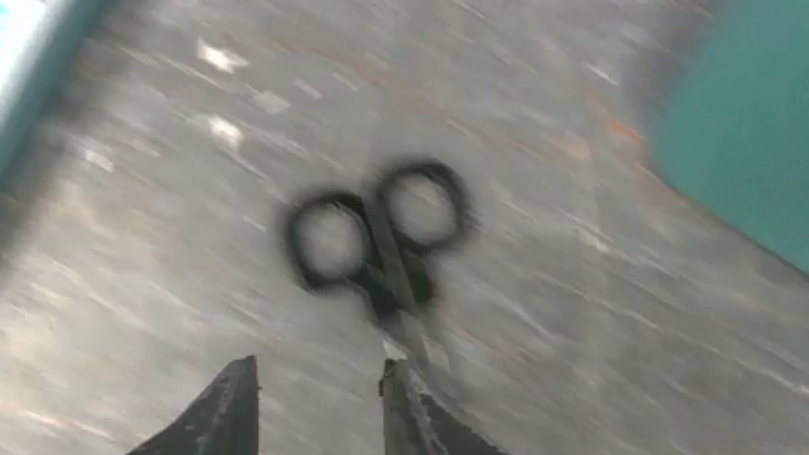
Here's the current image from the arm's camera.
sideways offset the black scissors at (x=387, y=274) vs gripper
Right: 0.021 m
Distance the end effector must still advance to draw level with the black scissors at (x=387, y=274)?
Approximately 0.083 m
